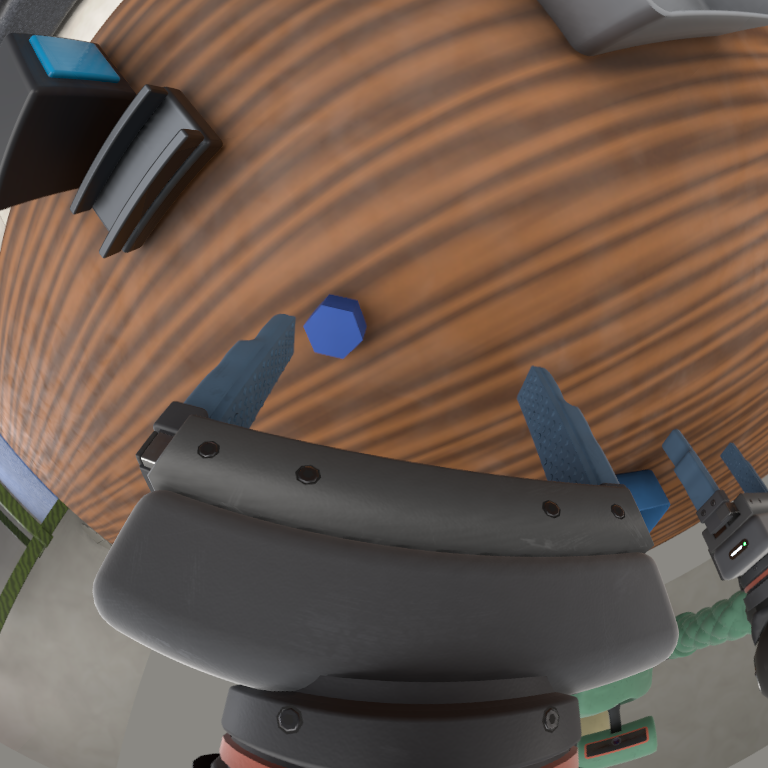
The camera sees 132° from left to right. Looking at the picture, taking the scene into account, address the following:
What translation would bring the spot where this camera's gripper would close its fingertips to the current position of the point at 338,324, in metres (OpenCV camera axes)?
(-0.040, -0.022, 0.037)

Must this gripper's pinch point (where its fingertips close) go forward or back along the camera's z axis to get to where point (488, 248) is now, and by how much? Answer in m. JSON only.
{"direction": "forward", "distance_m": 0.024}

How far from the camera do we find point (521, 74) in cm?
11.5

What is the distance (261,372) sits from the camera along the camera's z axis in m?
0.11

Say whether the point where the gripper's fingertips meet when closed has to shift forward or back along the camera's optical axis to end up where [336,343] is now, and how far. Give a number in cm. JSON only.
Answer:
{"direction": "forward", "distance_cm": 4.4}

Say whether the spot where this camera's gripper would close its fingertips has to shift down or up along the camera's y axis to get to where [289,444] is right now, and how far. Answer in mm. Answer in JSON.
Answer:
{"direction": "down", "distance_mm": 24}

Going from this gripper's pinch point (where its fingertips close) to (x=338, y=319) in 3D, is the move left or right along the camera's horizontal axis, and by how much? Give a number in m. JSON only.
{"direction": "left", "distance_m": 0.039}

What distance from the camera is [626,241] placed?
159 mm

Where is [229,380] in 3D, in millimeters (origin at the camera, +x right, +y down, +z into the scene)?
(-48, -1, 96)

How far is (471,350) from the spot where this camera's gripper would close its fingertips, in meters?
0.08

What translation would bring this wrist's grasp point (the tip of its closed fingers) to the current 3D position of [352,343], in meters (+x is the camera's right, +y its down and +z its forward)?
(-0.032, -0.012, 0.043)

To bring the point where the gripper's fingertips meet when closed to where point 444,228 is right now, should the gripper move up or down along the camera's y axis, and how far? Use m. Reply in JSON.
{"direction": "up", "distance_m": 0.075}

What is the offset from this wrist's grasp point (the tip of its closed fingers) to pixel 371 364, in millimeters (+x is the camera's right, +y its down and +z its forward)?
(-22, -1, 73)

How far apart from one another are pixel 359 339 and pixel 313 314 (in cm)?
3.0

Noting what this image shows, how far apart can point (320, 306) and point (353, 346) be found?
3.1 cm

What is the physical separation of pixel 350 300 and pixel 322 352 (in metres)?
0.04

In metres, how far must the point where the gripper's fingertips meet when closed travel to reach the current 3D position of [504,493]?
0.10

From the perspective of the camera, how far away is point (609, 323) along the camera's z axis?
0.19 metres

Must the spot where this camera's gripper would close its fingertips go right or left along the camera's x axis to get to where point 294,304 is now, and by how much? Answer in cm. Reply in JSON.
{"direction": "left", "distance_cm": 7.1}

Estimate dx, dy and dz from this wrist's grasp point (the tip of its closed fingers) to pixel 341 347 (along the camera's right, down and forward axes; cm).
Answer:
(-3.9, -1.0, 4.5)
